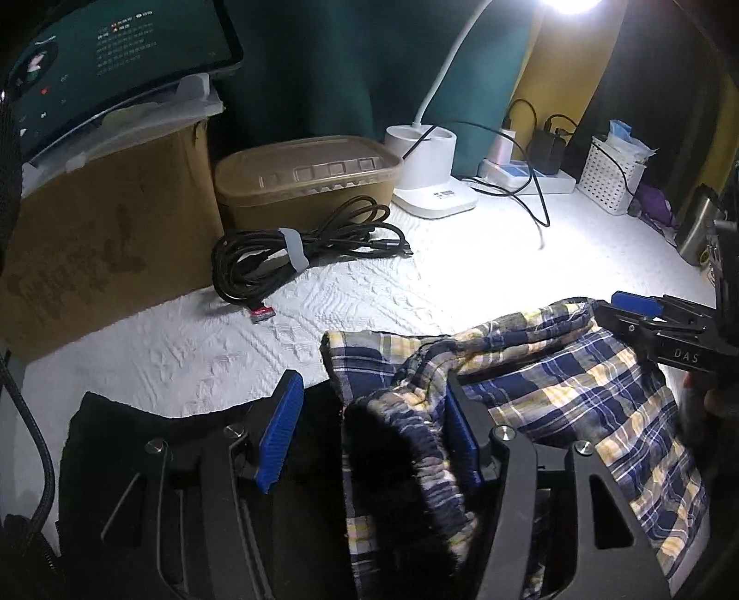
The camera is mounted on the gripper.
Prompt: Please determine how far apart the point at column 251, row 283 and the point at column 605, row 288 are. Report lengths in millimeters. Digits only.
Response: 341

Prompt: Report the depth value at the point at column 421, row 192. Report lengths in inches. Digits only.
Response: 11.2

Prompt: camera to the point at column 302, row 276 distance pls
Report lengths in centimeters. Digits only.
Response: 20.6

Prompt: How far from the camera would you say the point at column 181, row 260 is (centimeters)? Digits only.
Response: 16.5

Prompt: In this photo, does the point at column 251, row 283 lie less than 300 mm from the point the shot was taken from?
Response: Yes

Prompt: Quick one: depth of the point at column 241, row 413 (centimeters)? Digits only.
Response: 12.6

